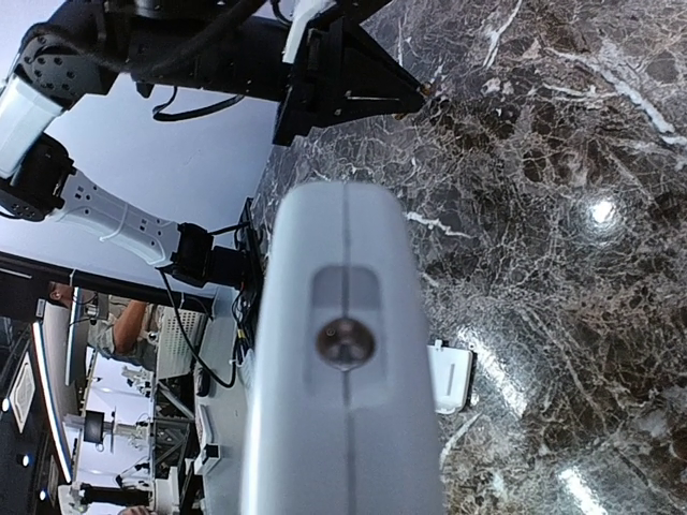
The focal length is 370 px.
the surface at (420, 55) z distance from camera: 279 millimeters
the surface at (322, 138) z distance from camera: 444 millimeters
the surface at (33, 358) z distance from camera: 4022 millimeters
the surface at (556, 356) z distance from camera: 136 millimeters
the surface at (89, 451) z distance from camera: 2557 millimeters
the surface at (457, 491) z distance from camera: 79 millimeters
